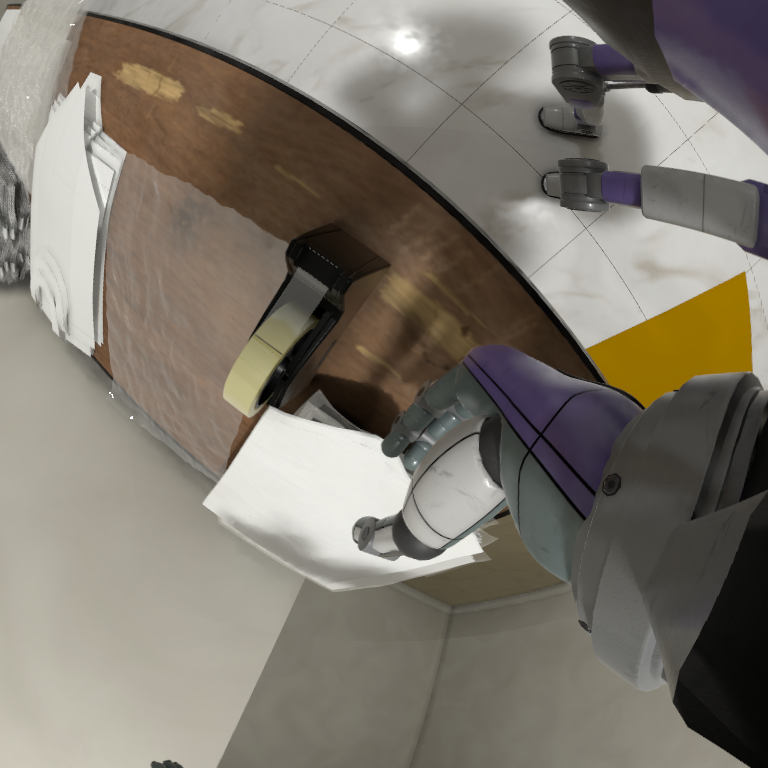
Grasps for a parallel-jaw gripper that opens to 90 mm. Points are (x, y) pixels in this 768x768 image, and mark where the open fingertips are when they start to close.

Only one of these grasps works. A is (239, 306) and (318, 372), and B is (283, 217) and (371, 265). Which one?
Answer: A

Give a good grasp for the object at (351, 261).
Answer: [[243, 311], [310, 371]]

